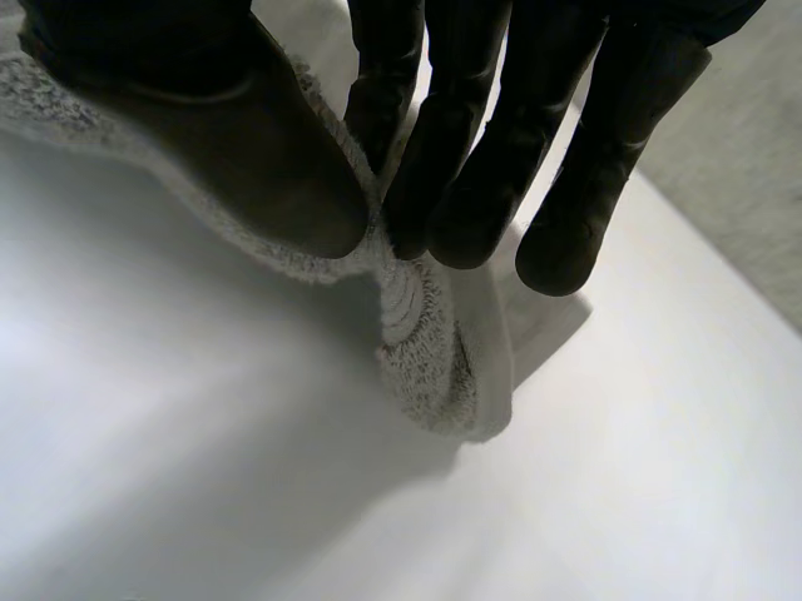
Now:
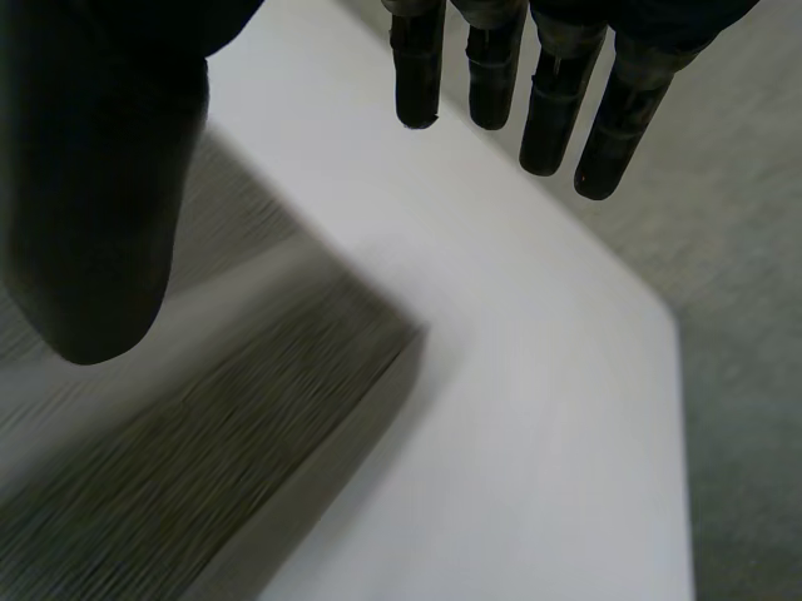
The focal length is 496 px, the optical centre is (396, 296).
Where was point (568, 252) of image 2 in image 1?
[751, 332]
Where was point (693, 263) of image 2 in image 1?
out of view
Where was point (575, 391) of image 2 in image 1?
[758, 470]
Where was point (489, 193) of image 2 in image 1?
[679, 272]
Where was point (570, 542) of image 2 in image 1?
out of view
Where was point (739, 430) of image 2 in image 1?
out of view
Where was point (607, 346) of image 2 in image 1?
[788, 431]
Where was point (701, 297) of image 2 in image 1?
out of view
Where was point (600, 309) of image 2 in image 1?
[782, 393]
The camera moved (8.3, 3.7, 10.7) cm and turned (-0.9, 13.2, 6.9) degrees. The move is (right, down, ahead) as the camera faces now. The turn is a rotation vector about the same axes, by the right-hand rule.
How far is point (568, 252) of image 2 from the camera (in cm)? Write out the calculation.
Match in image 1: (751, 332)
Lens distortion: small
With the camera's turn undone = (751, 332) rotated by (0.9, -13.2, -6.9) degrees = (601, 289)
Disparity in y = 289 - 252 = 37 px
Pixels from centre = 289 - 296 = -7 px
Depth = (focal length · move down - pixels from centre · move ahead) / disparity = (496 · 3.7 - (-7) · 10.7) / 37 = (1835.2 - (-74.9)) / 37 = 1910.1 / 37 = 51.6 cm
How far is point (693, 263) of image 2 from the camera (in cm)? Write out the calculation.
Match in image 1: out of view, so can't triangulate
Depth ≈ 56.4 cm
